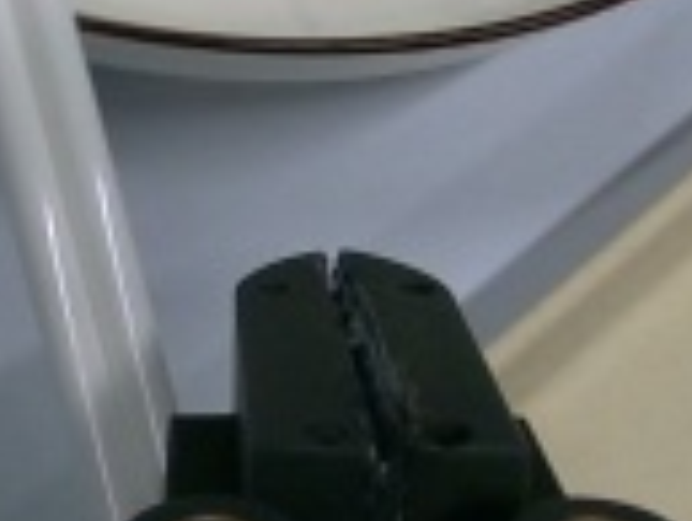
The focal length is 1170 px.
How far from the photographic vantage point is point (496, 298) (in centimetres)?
15.4

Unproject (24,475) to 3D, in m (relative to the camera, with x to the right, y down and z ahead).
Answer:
(-0.037, 0.025, 0.131)

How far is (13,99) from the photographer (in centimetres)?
10.1

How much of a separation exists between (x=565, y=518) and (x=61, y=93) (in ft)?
0.188

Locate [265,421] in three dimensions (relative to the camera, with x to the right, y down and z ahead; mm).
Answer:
(-6, 11, 77)

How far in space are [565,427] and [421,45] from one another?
5.1 centimetres

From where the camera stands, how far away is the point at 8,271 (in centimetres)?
14.1

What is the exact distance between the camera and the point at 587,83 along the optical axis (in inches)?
6.96

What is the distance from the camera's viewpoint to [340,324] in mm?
94

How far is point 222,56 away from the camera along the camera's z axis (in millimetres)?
120

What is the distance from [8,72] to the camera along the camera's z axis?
0.331 feet

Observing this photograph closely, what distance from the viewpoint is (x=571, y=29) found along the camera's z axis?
0.594 feet

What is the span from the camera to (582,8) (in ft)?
0.442

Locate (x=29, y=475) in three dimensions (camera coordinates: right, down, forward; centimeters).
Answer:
(-3.7, 2.5, 13.1)
